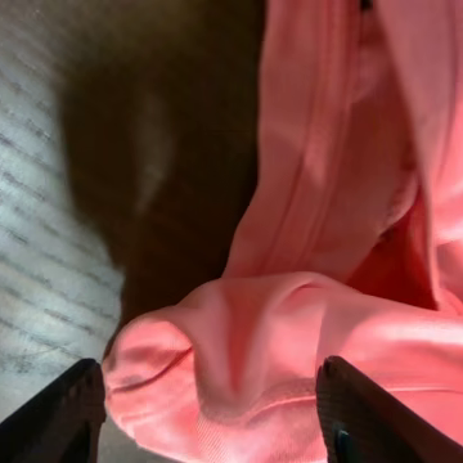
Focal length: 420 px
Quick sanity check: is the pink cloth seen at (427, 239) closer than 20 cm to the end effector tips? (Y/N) Y
